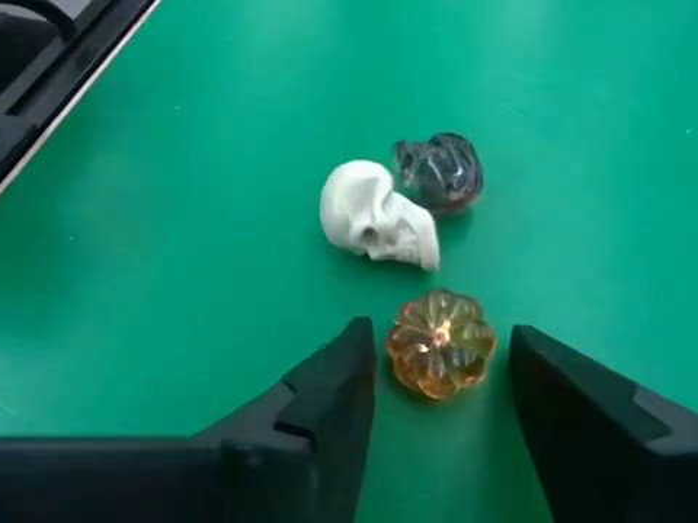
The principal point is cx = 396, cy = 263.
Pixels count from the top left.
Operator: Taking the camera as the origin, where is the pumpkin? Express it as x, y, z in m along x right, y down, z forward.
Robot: (0.009, 0.018, 0.103)
